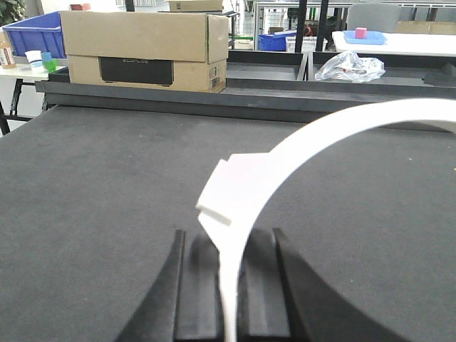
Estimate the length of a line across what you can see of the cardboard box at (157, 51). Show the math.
Actual size ≈ 53.5 cm
Opposite edges: (65, 50), (228, 53)
Apparent size = √((228 − 65)² + (53 − 50)²) = 163 px
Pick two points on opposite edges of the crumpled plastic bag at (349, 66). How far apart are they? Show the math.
Actual size ≈ 27.0 cm
Opposite edges: (323, 65), (384, 68)
Apparent size = √((384 − 323)² + (68 − 65)²) = 61 px
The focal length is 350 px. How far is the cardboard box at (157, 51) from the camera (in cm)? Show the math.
Depth = focal length × actual size ÷ apparent size = 350 × 53.5 ÷ 163 = 114.9 cm
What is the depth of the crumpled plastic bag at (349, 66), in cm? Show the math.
Depth = focal length × actual size ÷ apparent size = 350 × 27.0 ÷ 61 = 154.9 cm
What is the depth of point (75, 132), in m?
1.046
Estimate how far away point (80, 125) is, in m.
1.094
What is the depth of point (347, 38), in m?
2.522
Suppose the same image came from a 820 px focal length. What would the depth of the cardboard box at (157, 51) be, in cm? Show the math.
Depth = focal length × actual size ÷ apparent size = 820 × 53.5 ÷ 163 = 269.1 cm
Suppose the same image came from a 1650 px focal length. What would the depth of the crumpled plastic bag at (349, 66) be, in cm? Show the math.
Depth = focal length × actual size ÷ apparent size = 1650 × 27.0 ÷ 61 = 730.3 cm
